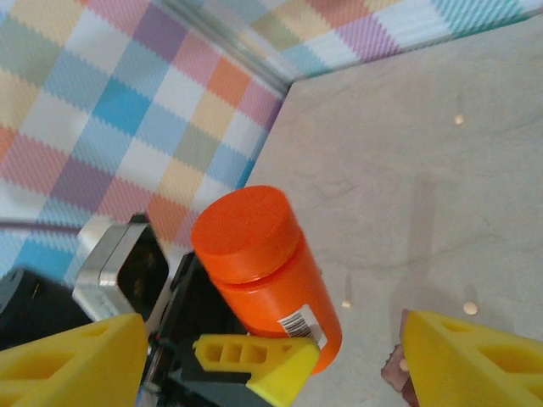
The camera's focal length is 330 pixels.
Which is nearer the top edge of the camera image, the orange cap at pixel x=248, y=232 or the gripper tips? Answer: the orange cap at pixel x=248, y=232
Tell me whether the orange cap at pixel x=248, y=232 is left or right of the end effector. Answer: left
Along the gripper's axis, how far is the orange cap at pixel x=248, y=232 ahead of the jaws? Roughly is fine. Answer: 0.06 m
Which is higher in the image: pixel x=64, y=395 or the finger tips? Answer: the finger tips
